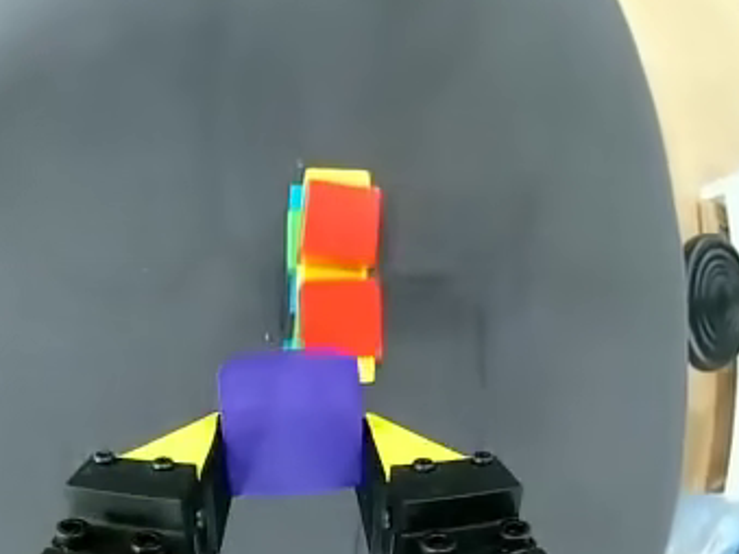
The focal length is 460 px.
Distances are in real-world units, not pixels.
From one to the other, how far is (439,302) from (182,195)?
18.2 cm

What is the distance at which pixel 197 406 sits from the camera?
0.264 m

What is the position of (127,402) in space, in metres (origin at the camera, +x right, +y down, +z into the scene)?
(-0.150, 0.082, 0.255)

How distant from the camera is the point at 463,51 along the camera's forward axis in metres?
0.334

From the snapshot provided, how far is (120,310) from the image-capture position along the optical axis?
26.2 centimetres

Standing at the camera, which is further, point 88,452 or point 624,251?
point 624,251

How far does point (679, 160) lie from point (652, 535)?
149.2cm

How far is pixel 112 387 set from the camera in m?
0.254

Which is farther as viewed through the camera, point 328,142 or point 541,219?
point 541,219

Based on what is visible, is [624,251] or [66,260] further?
[624,251]

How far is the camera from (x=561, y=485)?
0.300m

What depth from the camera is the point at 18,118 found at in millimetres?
262

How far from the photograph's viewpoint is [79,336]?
254 millimetres

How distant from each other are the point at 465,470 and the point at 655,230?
0.353 m

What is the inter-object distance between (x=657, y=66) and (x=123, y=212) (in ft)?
6.210

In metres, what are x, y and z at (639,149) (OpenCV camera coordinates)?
(0.248, -0.109, 0.354)

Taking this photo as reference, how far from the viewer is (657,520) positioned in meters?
0.312
